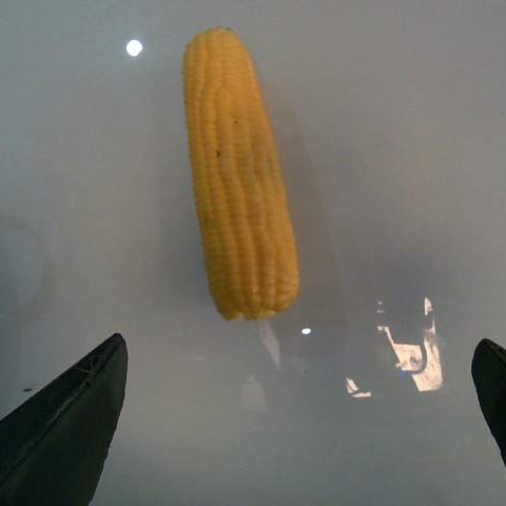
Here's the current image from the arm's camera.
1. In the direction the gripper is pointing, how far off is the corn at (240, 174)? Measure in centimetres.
Measured along the approach axis, the fingertips are short of the corn at (240, 174) by 12.2 cm.
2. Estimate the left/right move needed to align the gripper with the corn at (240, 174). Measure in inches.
With respect to the gripper tips, the lateral displacement of the corn at (240, 174) is 0.8 in left.
